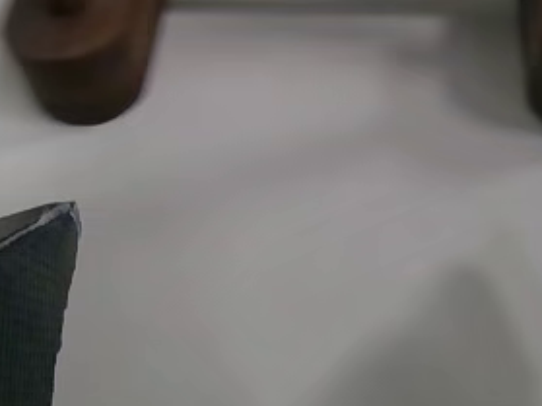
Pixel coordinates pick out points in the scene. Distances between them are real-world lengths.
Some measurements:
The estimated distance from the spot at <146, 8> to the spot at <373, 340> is 0.075 m.
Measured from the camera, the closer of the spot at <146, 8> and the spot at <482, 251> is the spot at <482, 251>.
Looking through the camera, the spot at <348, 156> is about 0.130 m away.
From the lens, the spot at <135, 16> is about 0.137 m away.
